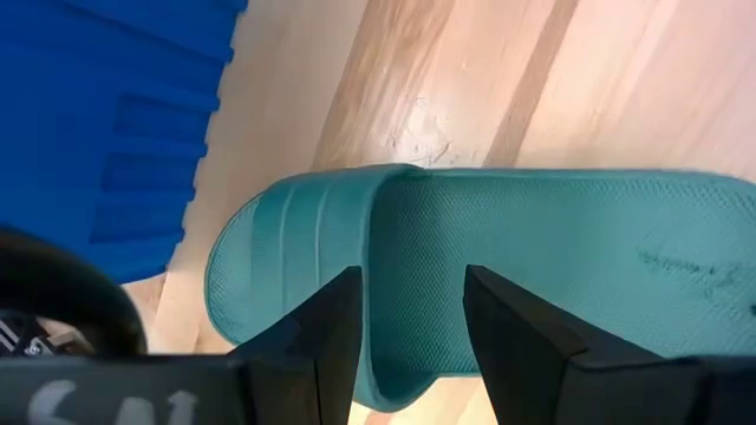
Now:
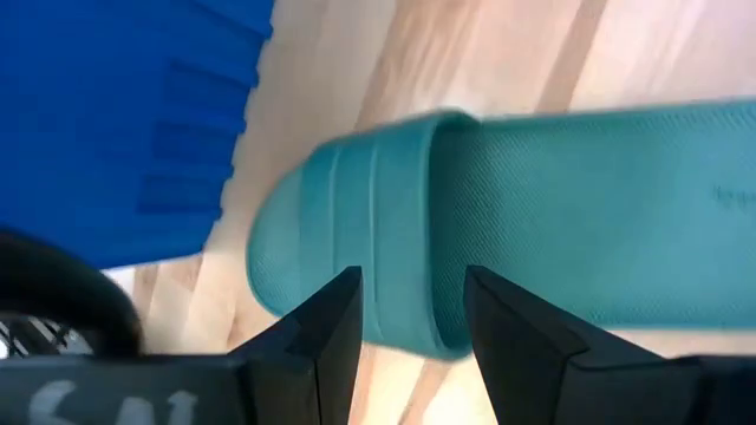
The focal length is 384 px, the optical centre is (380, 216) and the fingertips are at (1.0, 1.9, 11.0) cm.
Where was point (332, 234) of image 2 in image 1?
[282, 272]
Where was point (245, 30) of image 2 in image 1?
[205, 58]
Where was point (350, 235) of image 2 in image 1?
[297, 274]
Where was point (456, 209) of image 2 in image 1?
[403, 255]
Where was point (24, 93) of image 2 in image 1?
out of view
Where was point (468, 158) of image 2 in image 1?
[415, 206]
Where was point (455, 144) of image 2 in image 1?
[402, 191]
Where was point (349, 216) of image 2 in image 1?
[297, 255]
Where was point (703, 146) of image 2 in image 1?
[633, 211]
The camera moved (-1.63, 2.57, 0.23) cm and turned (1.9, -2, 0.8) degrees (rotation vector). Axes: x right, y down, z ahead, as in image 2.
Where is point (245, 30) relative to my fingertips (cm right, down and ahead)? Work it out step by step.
Match in image 1: (205, 58)
Lens distortion: small
Without the rotation = (205, 58) rotated by (-1.9, 2, -0.8) degrees = (221, 77)
Shift in y = 77 - 30 = 47 px
Pixels from centre = 77 - 216 = -139 px
Depth = (focal length * move down - pixels from centre * move ahead) / shift = (384 * 2.57 - (-139) * 0.23) / 47 = (986.88 - (-31.97)) / 47 = 1018.85 / 47 = 21.7 cm
Right of the camera ≈ -7.7 cm
Down from the camera ≈ -10.7 cm
From the fingertips = (right, down, depth) - fingertips = (-7.7, -10.7, 21.7) - (1.0, 1.9, 11.0) = (-8.7, -12.6, 10.7) cm
If I closed now, would that point be between the fingertips? no
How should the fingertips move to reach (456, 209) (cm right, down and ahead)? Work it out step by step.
Match in image 1: (403, 255)
Lens distortion: small
Without the rotation = (403, 255) rotated by (-1.9, 2, -0.8) degrees = (417, 268)
Shift in y = 268 - 209 = 59 px
Pixels from centre = 268 - 216 = 52 px
Depth = (focal length * move down - pixels from centre * move ahead) / shift = (384 * 2.57 - 52 * 0.23) / 59 = (986.88 - 11.96) / 59 = 974.92 / 59 = 16.5 cm
Right of the camera = (x - centre x) * depth / focal length = (456 - 380) * 16.5 / 384 = 3.3 cm
Down from the camera = (y - centre y) * depth / focal length = (209 - 216) * 16.5 / 384 = -0.3 cm
From the fingertips = (right, down, depth) - fingertips = (3.3, -0.3, 16.5) - (1.0, 1.9, 11.0) = (2.3, -2.2, 5.5) cm
If I closed now, would that point be between the fingertips? no
